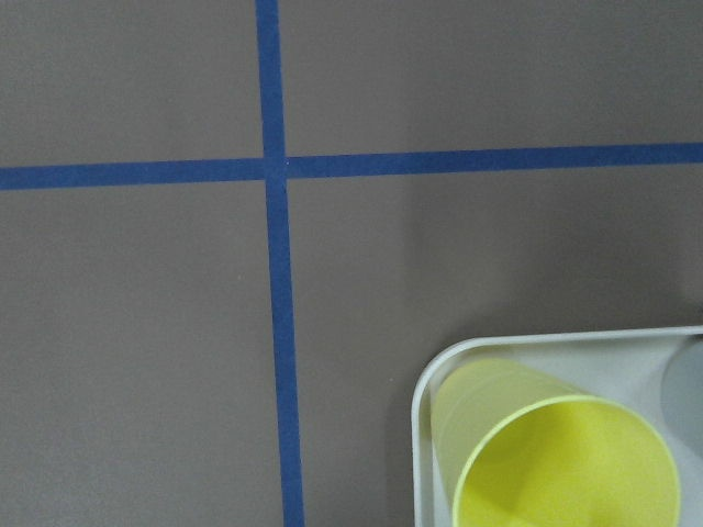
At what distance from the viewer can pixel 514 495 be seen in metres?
0.23

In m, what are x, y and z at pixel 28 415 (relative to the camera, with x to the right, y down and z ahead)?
(-0.151, 0.069, 0.236)

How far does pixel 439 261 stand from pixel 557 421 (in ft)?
0.30

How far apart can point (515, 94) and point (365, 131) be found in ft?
0.24

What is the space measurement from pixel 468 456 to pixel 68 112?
217 millimetres

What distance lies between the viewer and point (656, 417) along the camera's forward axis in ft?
0.84

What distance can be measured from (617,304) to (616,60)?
0.12m

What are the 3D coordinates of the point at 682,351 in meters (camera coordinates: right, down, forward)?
(0.161, 0.042, 0.249)

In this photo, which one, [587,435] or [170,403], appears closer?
[587,435]

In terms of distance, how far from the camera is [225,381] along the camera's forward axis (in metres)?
0.24

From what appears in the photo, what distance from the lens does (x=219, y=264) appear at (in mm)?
236

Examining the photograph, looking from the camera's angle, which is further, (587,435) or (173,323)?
(173,323)

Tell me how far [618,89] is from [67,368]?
0.947 feet

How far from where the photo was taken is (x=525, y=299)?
0.25 m

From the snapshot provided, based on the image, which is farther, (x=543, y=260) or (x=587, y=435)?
(x=543, y=260)

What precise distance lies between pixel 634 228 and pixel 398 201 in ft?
0.38

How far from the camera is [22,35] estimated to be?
22.1cm

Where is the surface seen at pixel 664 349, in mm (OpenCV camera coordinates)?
(154, 41, 251)

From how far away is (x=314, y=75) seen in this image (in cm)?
23.1

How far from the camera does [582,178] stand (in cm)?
24.3

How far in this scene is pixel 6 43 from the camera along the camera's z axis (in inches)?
8.72
